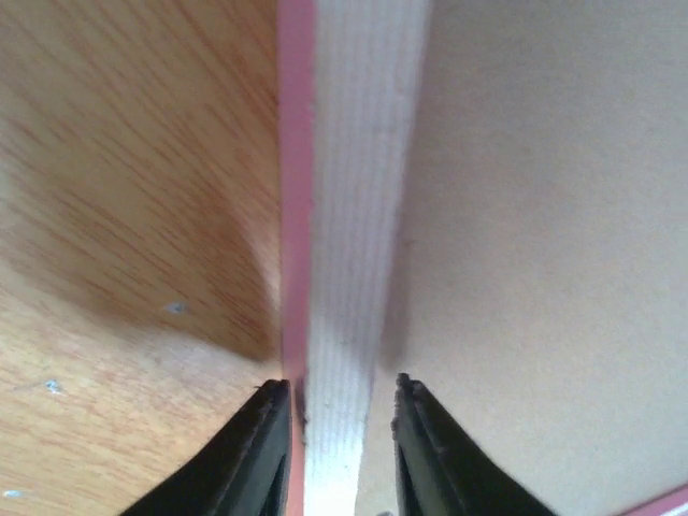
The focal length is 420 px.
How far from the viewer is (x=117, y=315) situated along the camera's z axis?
81 mm

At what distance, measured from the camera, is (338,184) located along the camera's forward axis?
73 mm

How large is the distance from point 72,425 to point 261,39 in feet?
0.291

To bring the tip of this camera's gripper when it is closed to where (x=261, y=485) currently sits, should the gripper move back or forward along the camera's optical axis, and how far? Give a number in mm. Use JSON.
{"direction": "back", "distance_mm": 24}

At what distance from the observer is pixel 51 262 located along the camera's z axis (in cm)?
7.2

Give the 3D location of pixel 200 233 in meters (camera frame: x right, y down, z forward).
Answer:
(-0.026, -0.004, 0.079)

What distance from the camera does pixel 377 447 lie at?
5.35 inches

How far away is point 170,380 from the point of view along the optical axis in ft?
0.308

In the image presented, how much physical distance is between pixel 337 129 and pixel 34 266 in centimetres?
5.6

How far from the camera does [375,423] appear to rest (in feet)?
0.421

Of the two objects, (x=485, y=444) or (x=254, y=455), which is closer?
(x=254, y=455)

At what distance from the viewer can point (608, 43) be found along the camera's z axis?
8.4 centimetres

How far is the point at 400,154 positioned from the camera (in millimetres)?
77

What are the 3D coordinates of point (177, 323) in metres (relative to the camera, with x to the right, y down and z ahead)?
(-0.034, 0.014, 0.087)

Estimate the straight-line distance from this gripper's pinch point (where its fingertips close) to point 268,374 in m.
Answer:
0.021

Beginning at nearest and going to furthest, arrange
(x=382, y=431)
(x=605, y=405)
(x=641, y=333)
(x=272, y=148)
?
(x=272, y=148)
(x=382, y=431)
(x=641, y=333)
(x=605, y=405)

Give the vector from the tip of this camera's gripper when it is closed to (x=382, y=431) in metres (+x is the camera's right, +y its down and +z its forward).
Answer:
(0.012, 0.022, 0.037)

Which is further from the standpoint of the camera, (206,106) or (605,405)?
(605,405)

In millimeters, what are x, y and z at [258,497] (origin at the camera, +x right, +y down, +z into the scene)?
(-14, 40, 69)

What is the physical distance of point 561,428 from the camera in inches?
6.92

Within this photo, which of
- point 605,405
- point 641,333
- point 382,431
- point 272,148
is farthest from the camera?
point 605,405

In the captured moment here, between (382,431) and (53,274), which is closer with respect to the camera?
(53,274)

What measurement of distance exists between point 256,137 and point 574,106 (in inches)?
2.65

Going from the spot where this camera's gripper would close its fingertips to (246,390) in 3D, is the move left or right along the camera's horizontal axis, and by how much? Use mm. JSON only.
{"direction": "left", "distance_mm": 24}

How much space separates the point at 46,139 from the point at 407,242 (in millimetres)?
67

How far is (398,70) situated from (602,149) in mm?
61

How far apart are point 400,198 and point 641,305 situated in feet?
0.380
